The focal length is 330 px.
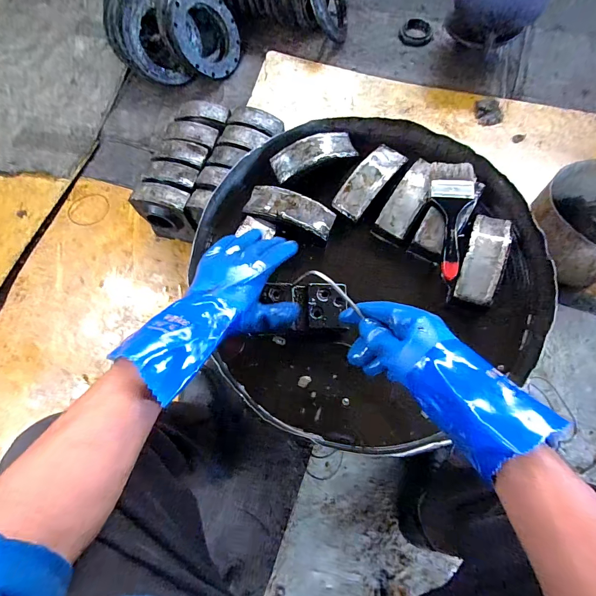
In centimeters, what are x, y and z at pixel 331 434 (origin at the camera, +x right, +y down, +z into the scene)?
(5.2, 21.0, 51.2)

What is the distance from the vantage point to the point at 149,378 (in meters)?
0.312

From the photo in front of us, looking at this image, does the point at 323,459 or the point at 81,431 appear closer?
the point at 81,431

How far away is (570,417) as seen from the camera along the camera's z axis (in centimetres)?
82.4

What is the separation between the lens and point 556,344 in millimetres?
872

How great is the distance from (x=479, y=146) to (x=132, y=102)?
1.208 metres

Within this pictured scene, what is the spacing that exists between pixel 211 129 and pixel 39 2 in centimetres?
115.2

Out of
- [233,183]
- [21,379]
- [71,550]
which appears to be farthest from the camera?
[21,379]

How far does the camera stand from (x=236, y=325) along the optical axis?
0.388 m

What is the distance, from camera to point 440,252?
0.545 m

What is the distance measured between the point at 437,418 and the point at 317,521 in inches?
23.02

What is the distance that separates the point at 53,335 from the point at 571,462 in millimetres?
1395

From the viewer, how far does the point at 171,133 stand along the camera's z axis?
92.4 cm

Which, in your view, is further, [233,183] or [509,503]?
[233,183]

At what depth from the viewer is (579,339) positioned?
87.1 cm

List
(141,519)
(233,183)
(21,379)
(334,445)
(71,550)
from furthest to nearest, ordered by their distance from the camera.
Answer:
(21,379)
(233,183)
(334,445)
(141,519)
(71,550)

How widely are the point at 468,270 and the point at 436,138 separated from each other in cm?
26.4

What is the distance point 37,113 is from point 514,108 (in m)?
1.652

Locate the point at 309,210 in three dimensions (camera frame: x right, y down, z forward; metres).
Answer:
(0.020, -0.151, 0.576)

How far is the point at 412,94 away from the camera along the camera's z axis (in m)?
1.173

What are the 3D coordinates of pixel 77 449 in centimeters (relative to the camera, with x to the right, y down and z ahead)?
(-19.2, 13.2, 29.0)

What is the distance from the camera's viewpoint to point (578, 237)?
0.777 meters

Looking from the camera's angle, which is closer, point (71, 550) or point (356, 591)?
point (71, 550)
